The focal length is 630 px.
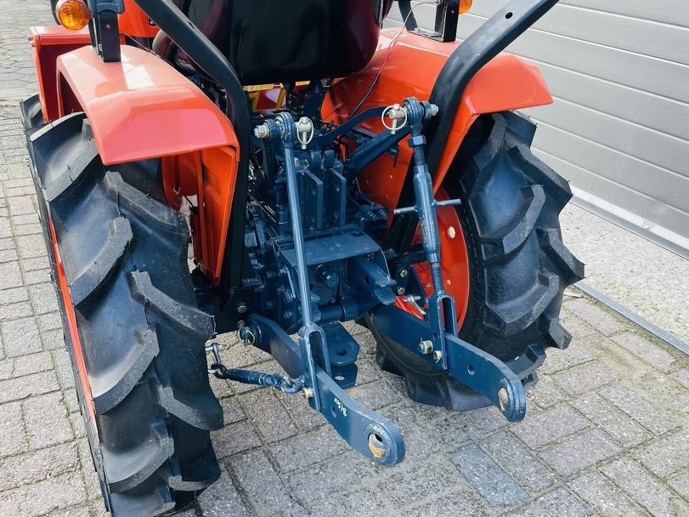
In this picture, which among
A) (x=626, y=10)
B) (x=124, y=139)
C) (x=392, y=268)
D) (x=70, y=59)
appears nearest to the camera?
(x=124, y=139)

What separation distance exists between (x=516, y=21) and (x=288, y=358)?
111 centimetres

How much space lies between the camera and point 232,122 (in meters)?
1.63

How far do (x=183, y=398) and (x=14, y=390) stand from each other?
118 centimetres

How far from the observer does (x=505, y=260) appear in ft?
6.53

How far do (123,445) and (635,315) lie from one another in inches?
101

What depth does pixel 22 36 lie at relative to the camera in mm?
7882

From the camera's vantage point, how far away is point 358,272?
209 cm

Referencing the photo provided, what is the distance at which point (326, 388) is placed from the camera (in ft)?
5.49

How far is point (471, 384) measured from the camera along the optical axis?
5.95ft

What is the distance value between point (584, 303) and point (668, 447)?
3.31 feet

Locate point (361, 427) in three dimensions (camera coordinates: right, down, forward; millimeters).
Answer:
(41, 409, 1525)

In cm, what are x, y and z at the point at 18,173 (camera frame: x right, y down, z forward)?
(-221, -57, 421)

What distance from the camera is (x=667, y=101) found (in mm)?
3694

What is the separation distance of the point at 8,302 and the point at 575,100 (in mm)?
3582

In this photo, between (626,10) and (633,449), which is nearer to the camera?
(633,449)

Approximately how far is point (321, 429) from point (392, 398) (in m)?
0.35

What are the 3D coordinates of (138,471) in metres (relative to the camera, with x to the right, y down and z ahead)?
(-0.53, 0.54, 1.57)

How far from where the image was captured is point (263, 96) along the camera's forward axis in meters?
2.80

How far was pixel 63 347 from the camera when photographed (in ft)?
8.71

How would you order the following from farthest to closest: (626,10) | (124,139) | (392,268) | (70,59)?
(626,10), (392,268), (70,59), (124,139)

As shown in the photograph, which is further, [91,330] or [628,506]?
[628,506]

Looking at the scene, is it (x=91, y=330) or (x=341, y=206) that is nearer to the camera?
(x=91, y=330)
